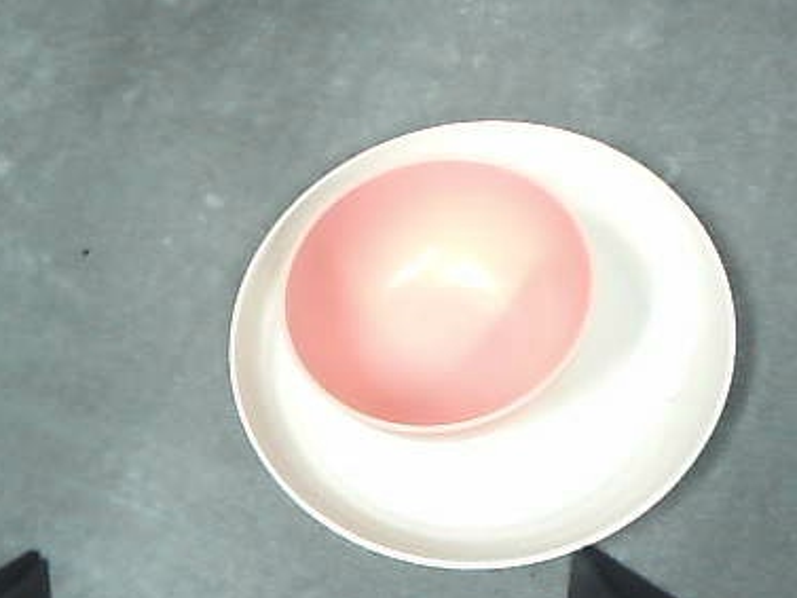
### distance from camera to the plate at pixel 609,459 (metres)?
0.373 metres

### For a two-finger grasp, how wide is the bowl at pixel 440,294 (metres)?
0.118 metres

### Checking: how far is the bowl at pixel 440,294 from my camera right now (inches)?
16.8 inches

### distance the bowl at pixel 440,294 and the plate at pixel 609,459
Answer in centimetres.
10.4 centimetres

